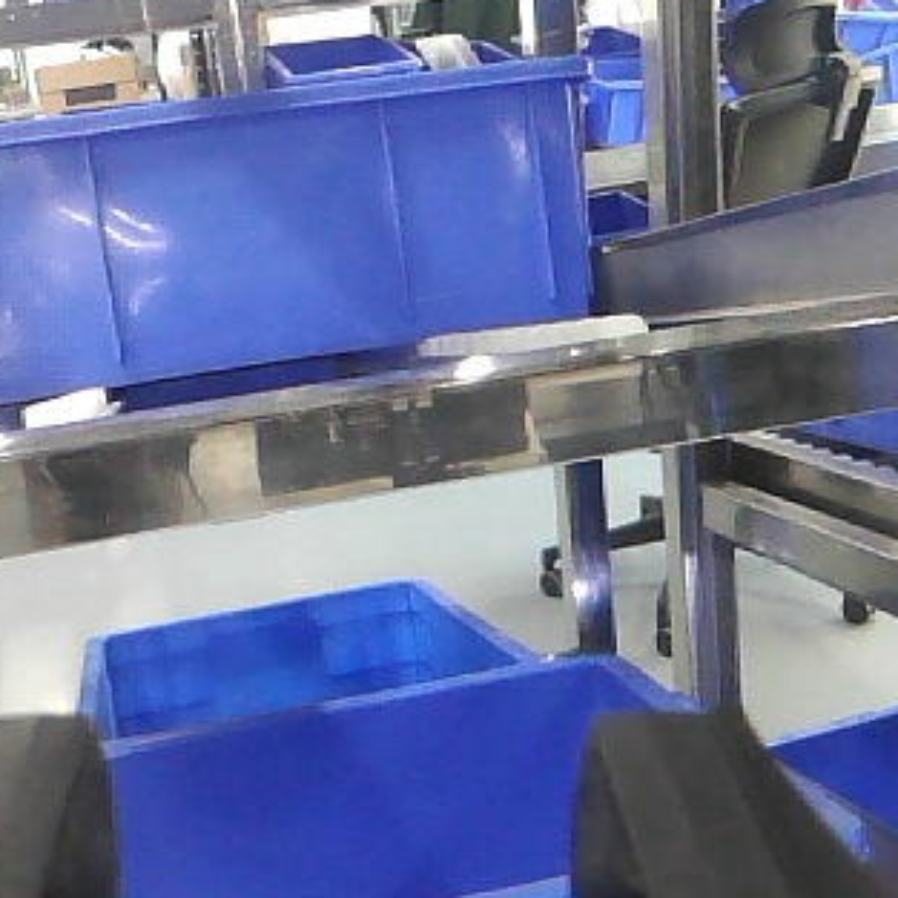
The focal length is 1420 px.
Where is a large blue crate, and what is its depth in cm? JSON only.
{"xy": [182, 236], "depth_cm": 89.5}
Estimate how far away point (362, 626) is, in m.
1.34
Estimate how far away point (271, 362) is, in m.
0.93
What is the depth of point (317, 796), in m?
0.91
